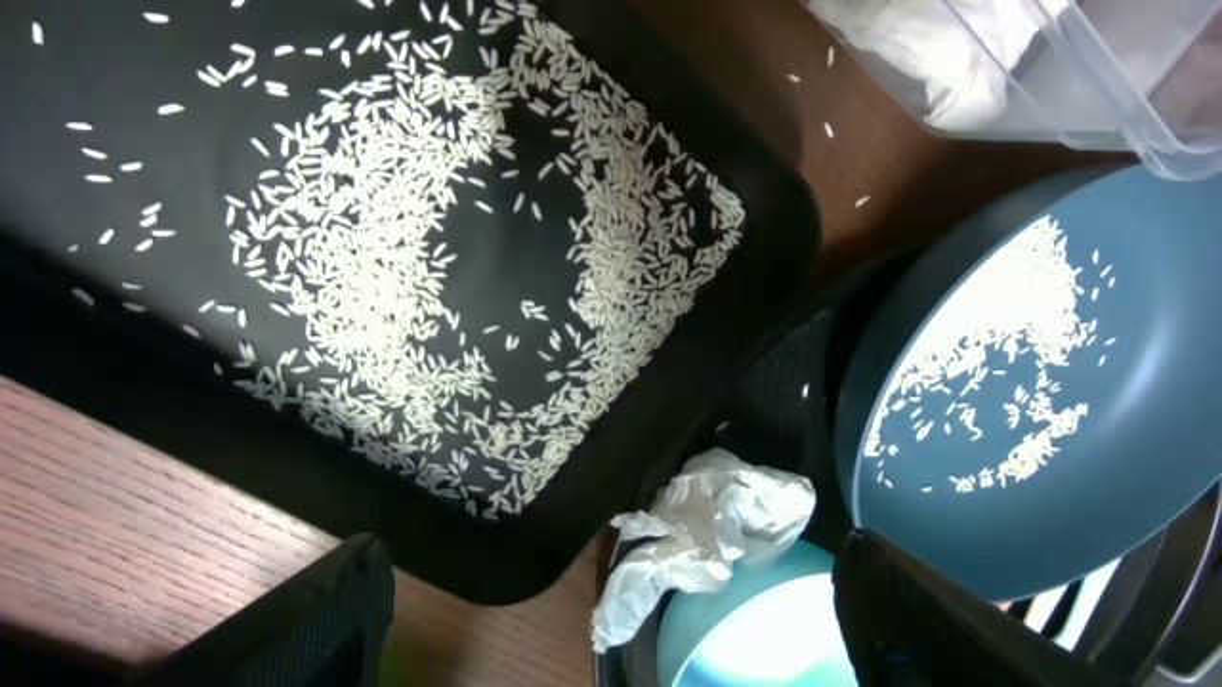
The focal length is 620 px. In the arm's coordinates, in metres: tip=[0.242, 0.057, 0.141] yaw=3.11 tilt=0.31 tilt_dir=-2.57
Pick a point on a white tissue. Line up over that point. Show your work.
White tissue: pixel (728, 516)
Going straight down, the gripper lands at: (513, 328)
Gap right in the picture ≈ 0.077 m
Gap up in the picture ≈ -0.070 m
Picture right, in the arm's axes = (cos(yaw), sin(yaw)) = (cos(3.11), sin(3.11)) = (-1.000, 0.032)
Picture up, in the arm's axes = (-sin(yaw), cos(yaw)) = (-0.032, -1.000)
Move = gap right × picture right + gap up × picture up = 0.077 × (-1.000, 0.032) + (-0.070) × (-0.032, -1.000) = (-0.075, 0.072) m
Target = tip + move = (0.242, 0.057) + (-0.075, 0.072) = (0.167, 0.129) m
Length of the move = √((-0.075)² + 0.072²) = 0.104 m
Lined up before moving (within 0.02 m)? 0.104 ≥ 0.02, so no
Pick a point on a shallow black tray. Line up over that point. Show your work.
Shallow black tray: pixel (111, 363)
Going straight down, the gripper lands at: (513, 328)
Gap right in the picture ≈ -0.127 m
Gap up in the picture ≈ -0.002 m
Picture right, in the arm's axes = (cos(yaw), sin(yaw)) = (cos(3.11), sin(3.11)) = (-1.000, 0.032)
Picture up, in the arm's axes = (-sin(yaw), cos(yaw)) = (-0.032, -1.000)
Move = gap right × picture right + gap up × picture up = -0.127 × (-1.000, 0.032) + (-0.002) × (-0.032, -1.000) = (0.127, -0.002) m
Target = tip + move = (0.242, 0.057) + (0.127, -0.002) = (0.369, 0.055) m
Length of the move = √(0.127² + (-0.002)²) = 0.127 m
Lined up before moving (within 0.02 m)? 0.127 ≥ 0.02, so no
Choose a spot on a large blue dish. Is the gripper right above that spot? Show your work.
Large blue dish: pixel (1020, 537)
Going straight down, the gripper lands at: (513, 328)
Gap right in the picture ≈ 0.240 m
Gap up in the picture ≈ -0.111 m
Picture right, in the arm's axes = (cos(yaw), sin(yaw)) = (cos(3.11), sin(3.11)) = (-1.000, 0.032)
Picture up, in the arm's axes = (-sin(yaw), cos(yaw)) = (-0.032, -1.000)
Move = gap right × picture right + gap up × picture up = 0.240 × (-1.000, 0.032) + (-0.111) × (-0.032, -1.000) = (-0.236, 0.119) m
Target = tip + move = (0.242, 0.057) + (-0.236, 0.119) = (0.006, 0.176) m
Length of the move = √((-0.236)² + 0.119²) = 0.264 m
Lined up (within 0.02 m)? 0.264 ≥ 0.02, so no
